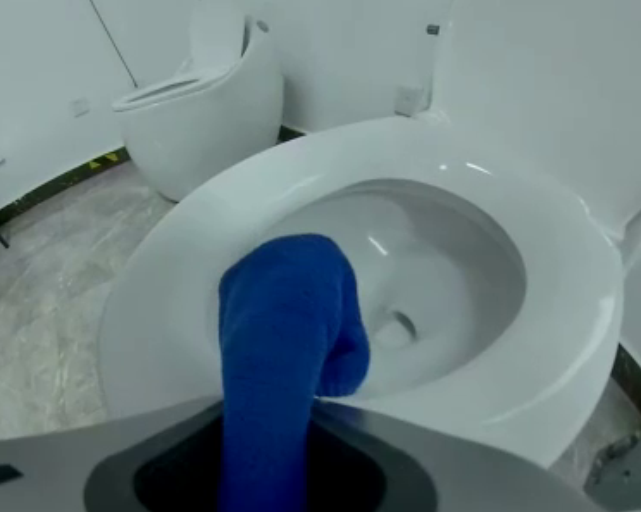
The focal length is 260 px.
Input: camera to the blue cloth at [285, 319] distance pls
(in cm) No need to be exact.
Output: 8 centimetres
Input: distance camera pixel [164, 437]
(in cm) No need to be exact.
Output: 6 centimetres
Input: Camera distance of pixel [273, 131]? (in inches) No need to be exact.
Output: 39 inches
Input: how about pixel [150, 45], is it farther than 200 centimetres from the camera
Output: no
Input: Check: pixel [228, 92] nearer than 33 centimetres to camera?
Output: no
